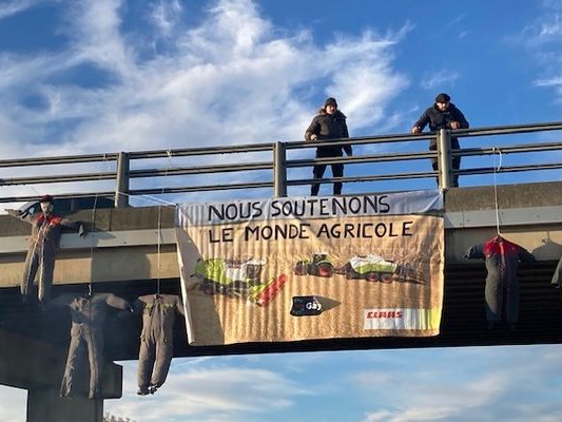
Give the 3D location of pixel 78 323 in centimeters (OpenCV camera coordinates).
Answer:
(-296, 164, 1319)

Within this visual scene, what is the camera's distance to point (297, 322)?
492 inches

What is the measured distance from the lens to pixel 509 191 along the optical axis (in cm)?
1217

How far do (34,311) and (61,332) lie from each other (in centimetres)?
203

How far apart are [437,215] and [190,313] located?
374cm

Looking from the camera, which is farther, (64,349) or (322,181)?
(64,349)

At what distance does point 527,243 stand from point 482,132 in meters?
1.81

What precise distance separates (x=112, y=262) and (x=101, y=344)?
3.95 feet

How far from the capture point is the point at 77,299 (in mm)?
13256

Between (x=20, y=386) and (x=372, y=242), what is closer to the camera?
(x=372, y=242)

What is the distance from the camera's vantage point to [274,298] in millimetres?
12573

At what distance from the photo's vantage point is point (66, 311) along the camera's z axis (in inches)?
574

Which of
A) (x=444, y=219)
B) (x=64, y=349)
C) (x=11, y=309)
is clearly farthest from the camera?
(x=64, y=349)

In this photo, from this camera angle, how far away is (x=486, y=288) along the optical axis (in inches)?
463

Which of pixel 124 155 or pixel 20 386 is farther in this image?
pixel 20 386

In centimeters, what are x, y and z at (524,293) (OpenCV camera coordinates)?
(396, 135, 1454)

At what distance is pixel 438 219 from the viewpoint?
12313 millimetres

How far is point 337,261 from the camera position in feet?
40.8

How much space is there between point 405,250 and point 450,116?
101 inches

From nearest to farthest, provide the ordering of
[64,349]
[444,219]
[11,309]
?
[444,219]
[11,309]
[64,349]

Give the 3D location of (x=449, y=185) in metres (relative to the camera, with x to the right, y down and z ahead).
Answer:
(2.37, -0.36, 12.59)

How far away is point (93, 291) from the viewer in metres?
13.4

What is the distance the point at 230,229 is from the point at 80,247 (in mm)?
2279
